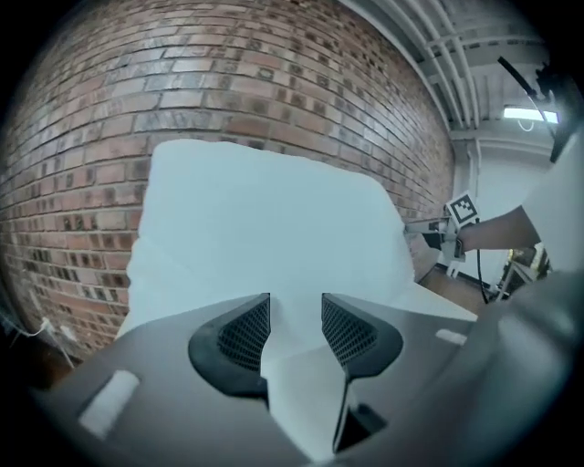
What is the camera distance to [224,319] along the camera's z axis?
6.6 centimetres

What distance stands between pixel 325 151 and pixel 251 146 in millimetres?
231

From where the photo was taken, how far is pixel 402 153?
1.936 ft

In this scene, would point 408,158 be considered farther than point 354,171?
Yes

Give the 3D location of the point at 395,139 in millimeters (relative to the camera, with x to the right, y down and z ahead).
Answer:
(531, -480, 536)

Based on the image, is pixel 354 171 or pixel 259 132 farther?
pixel 354 171

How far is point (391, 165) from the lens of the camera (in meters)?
0.565

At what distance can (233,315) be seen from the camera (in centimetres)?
7.2

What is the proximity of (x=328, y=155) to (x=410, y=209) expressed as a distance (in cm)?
77.7

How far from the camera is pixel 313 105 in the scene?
33.7 centimetres

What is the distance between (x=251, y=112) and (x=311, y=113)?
18.4 cm

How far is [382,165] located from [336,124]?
0.311m

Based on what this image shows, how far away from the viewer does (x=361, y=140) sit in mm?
448

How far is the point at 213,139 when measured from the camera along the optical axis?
267 millimetres

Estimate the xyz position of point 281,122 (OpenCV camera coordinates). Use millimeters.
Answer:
(-32, -300, 320)

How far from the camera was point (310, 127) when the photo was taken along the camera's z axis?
357 millimetres

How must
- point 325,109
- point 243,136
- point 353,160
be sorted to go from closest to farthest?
point 243,136, point 325,109, point 353,160

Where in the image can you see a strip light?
(529, 116)
